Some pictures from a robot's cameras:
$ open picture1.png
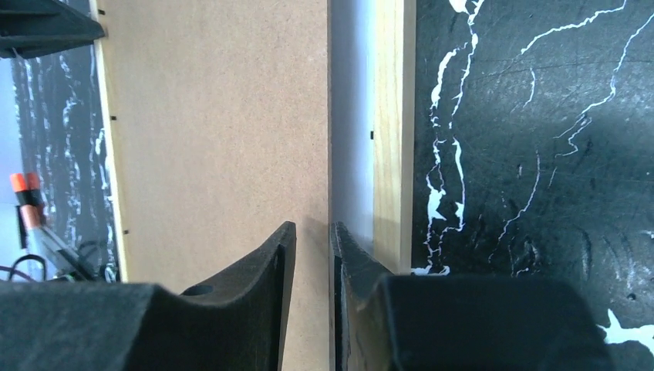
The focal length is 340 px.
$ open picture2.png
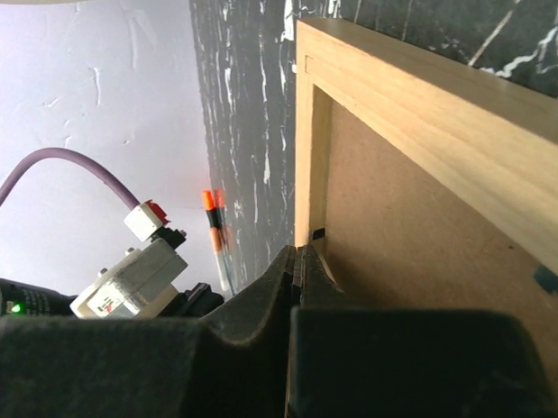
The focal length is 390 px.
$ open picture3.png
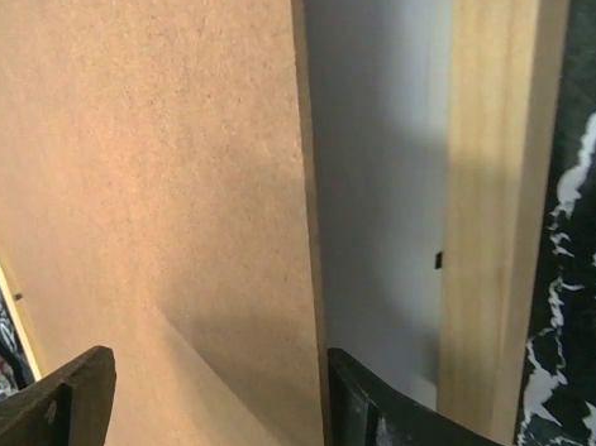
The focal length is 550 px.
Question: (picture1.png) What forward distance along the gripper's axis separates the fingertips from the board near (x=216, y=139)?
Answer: 0.106 metres.

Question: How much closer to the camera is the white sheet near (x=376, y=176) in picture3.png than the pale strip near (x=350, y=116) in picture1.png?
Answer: 0.044 metres.

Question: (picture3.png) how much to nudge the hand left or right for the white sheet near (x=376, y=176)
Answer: Right by 0.043 metres.

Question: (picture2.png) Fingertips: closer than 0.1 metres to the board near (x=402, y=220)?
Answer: Yes.

